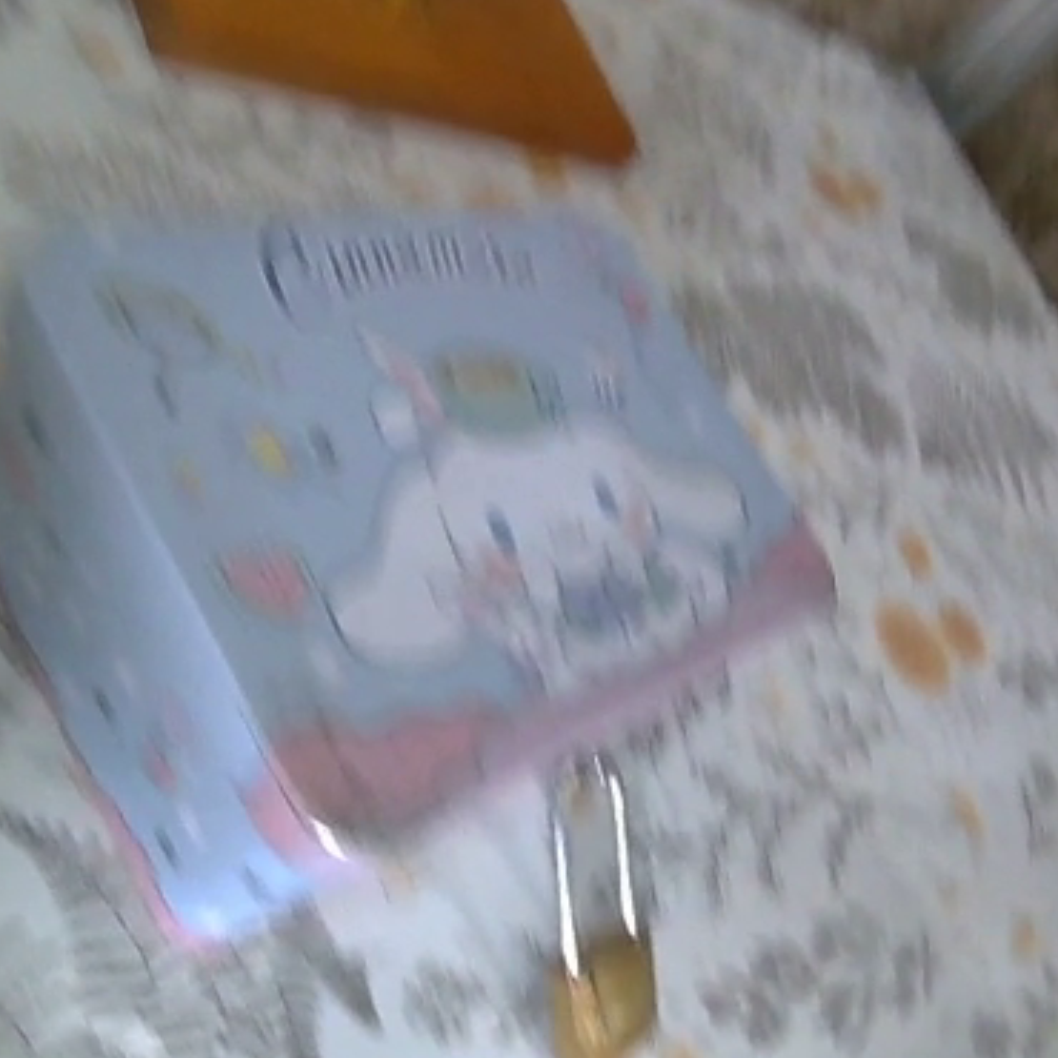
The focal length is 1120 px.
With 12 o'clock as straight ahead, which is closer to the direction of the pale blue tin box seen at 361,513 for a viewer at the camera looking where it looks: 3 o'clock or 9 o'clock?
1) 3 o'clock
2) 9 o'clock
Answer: 2
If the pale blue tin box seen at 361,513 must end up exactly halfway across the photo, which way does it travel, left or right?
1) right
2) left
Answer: 1
